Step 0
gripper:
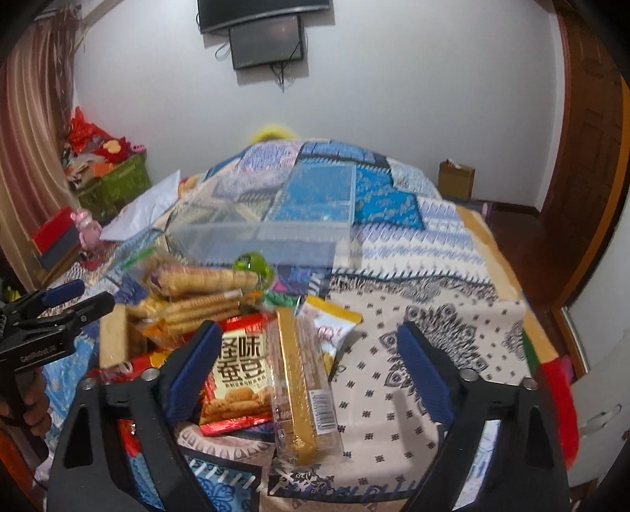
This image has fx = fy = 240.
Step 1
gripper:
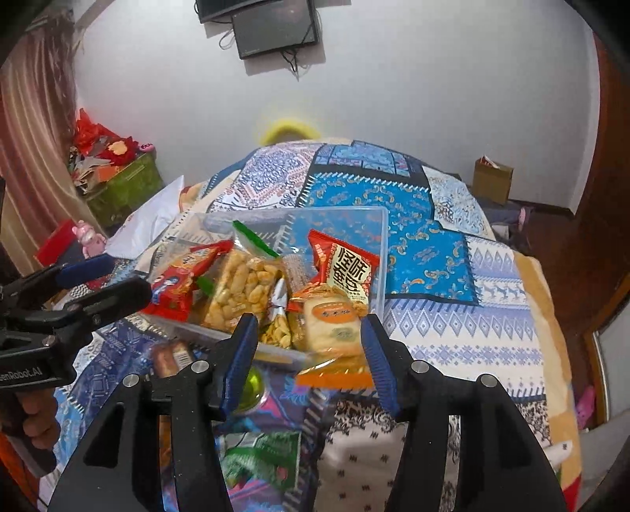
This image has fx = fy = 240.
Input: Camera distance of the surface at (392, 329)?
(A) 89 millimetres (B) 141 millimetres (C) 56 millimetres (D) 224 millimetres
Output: (D)
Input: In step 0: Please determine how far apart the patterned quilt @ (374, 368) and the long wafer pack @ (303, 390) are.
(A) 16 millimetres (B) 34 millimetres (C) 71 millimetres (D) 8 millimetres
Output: (C)
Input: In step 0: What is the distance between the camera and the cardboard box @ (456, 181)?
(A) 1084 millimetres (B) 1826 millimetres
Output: (A)
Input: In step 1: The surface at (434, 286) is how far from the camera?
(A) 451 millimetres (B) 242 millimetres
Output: (B)
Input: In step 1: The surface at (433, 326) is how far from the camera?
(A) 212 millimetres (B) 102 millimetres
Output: (A)
